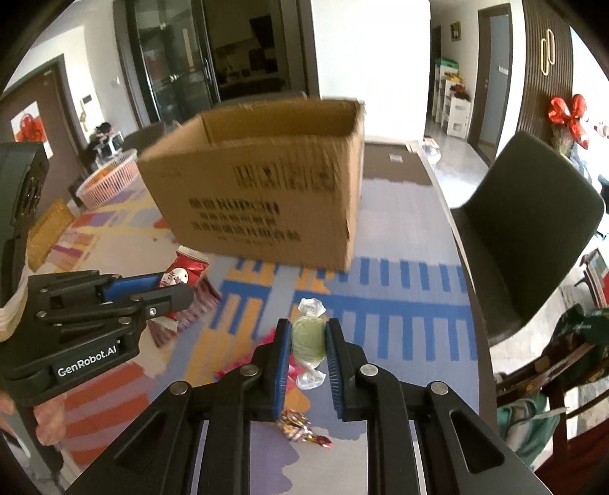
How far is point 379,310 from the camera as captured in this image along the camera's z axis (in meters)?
0.22

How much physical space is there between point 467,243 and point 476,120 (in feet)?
10.05

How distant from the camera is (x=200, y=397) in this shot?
0.06 m

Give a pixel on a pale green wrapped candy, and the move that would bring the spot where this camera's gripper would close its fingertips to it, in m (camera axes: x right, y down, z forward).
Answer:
[307,340], offset (-0.001, 0.002, -0.020)

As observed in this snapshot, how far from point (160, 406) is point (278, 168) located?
0.16m

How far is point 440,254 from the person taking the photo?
257 millimetres

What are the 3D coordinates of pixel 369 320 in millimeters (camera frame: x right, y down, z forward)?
(59, 56, 215)

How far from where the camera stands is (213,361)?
0.651ft

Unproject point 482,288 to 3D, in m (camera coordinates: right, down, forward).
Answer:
(0.432, 0.065, 0.462)

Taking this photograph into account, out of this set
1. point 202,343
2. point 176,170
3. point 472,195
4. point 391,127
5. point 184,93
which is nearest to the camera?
point 176,170

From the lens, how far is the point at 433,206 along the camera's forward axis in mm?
320

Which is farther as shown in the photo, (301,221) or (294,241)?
(294,241)

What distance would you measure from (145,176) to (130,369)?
217mm

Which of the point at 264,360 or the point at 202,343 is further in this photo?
the point at 202,343

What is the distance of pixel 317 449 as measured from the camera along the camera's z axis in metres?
0.14

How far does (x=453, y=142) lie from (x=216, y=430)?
3.48 meters

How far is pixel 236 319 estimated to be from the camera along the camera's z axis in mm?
228

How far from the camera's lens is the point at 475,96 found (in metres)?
1.89
